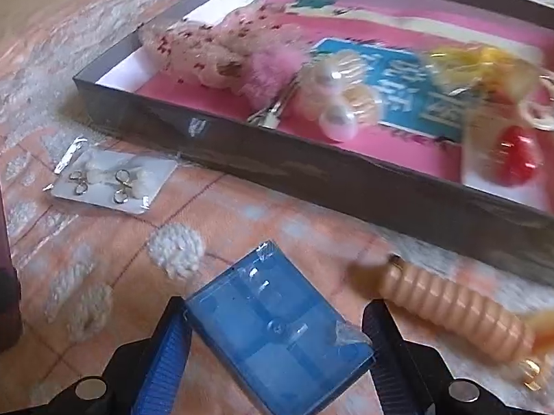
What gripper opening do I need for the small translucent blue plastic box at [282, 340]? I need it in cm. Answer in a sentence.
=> The true width of the small translucent blue plastic box at [282, 340] is 2.9 cm.
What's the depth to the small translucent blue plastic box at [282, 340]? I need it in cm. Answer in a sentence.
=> In this image, the depth of the small translucent blue plastic box at [282, 340] is roughly 9.5 cm.
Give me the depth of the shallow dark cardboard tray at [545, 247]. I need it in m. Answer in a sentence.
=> The shallow dark cardboard tray at [545, 247] has a depth from the camera of 0.136 m.
